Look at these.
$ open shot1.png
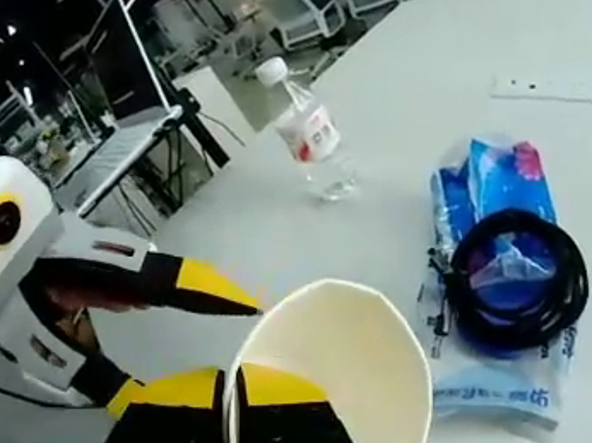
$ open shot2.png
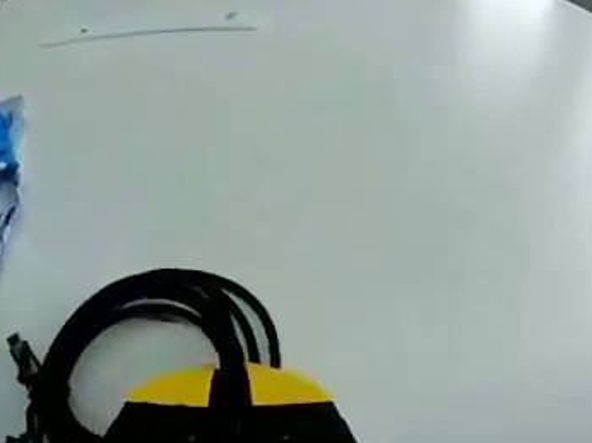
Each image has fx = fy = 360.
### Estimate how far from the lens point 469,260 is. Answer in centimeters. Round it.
18 cm

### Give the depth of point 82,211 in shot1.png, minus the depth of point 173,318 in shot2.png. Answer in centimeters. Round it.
34 cm

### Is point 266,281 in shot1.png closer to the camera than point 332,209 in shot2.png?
no

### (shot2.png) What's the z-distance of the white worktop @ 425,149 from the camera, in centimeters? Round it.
23 cm

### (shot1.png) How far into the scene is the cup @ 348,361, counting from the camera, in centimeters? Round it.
12 cm

